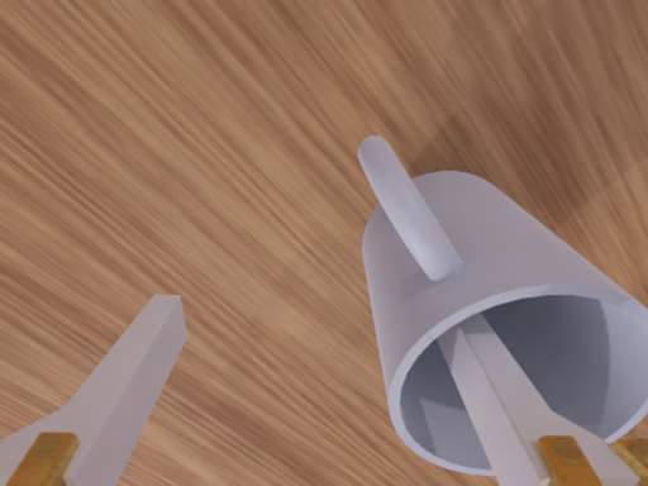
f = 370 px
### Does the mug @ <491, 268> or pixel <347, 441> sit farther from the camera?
Pixel <347, 441>.

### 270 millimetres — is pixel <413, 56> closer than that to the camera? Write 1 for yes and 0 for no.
1

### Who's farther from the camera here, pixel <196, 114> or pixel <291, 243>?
Pixel <291, 243>.

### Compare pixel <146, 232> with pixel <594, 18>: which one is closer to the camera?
Pixel <594, 18>.

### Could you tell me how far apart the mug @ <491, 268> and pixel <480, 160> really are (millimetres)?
84 millimetres.

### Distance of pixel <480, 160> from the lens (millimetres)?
160 millimetres.

